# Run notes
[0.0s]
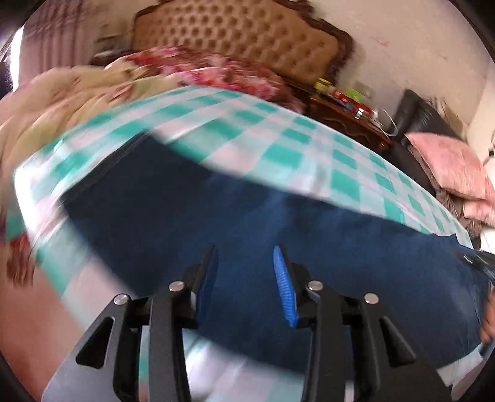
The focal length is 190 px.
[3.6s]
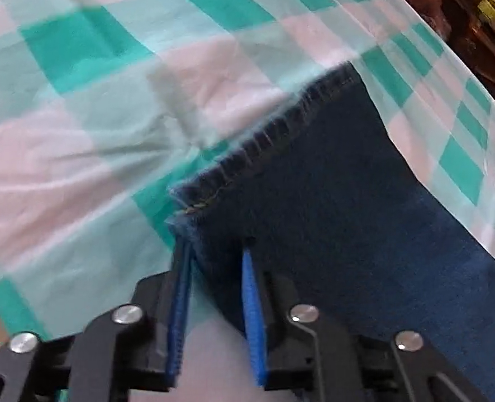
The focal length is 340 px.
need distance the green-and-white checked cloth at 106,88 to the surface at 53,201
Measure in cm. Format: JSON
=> {"estimate_cm": 6.0}
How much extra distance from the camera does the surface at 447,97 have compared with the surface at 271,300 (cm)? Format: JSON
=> {"estimate_cm": 25.4}
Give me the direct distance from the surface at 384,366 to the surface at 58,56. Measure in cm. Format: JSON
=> {"estimate_cm": 17.7}
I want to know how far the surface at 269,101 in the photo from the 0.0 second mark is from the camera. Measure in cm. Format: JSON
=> {"estimate_cm": 88.4}
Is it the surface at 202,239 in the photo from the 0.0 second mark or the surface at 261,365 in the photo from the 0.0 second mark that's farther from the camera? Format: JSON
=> {"estimate": "surface at 202,239 in the photo from the 0.0 second mark"}
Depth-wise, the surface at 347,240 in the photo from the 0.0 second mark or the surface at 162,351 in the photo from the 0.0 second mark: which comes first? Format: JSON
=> {"estimate": "surface at 162,351 in the photo from the 0.0 second mark"}
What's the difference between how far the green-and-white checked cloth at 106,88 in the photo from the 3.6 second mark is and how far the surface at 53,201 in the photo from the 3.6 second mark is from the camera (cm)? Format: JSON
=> {"estimate_cm": 2.9}
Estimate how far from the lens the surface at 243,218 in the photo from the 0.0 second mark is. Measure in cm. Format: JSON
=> {"estimate_cm": 18.2}
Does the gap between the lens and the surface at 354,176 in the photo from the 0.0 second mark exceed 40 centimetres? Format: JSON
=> {"estimate": false}
